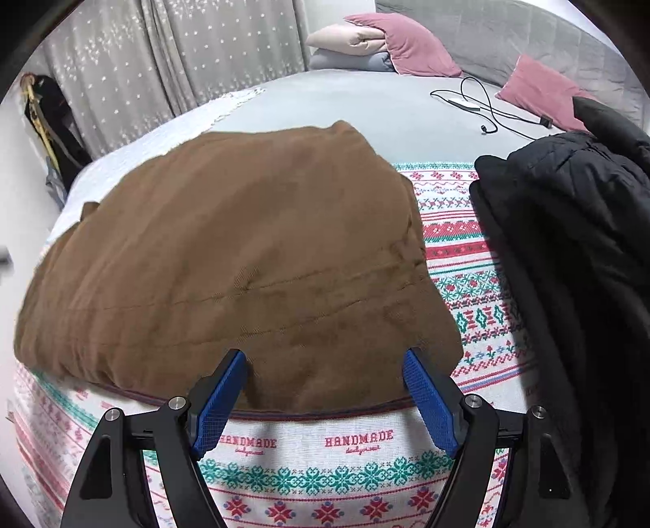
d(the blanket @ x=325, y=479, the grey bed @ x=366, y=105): 63.5 cm
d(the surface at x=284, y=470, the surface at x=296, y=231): 14.9 cm
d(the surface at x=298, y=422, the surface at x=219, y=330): 7.1 cm
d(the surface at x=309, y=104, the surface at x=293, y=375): 63.3 cm
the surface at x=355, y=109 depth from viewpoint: 44.6 cm
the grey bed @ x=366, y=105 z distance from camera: 46.4 cm
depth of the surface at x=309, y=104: 50.9 cm
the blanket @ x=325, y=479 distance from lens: 10.8 cm
